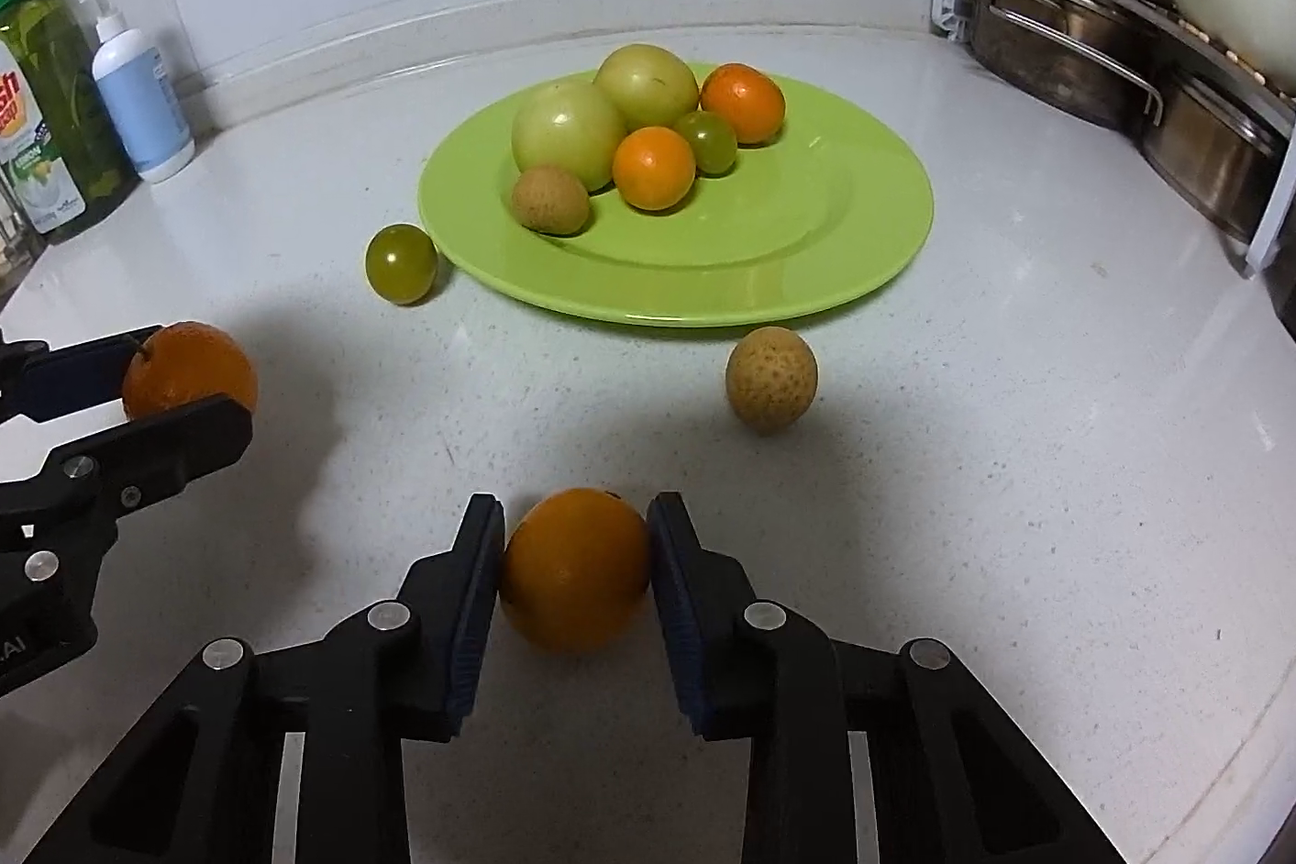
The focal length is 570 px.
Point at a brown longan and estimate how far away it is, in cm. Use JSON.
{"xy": [773, 376], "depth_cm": 13.6}
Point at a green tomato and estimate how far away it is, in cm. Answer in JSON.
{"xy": [400, 263], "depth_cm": 18.8}
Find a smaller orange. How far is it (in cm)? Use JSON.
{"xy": [576, 570], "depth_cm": 9.8}
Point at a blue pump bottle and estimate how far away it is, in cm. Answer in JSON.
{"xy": [140, 96], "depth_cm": 30.7}
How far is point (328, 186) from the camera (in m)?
0.28
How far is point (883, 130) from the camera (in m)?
0.22
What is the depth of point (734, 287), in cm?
16.7
